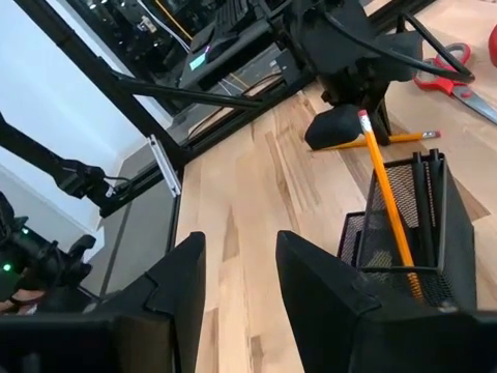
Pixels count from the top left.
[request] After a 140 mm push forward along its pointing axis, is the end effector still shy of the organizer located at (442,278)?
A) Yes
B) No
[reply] B
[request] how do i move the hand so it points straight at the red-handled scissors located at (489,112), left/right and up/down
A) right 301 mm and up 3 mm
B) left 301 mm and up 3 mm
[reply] A
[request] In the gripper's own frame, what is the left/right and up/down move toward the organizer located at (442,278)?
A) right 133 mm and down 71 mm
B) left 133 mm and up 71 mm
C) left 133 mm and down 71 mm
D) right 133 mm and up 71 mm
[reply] A
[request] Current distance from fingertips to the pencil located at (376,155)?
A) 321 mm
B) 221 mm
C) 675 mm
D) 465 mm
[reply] B
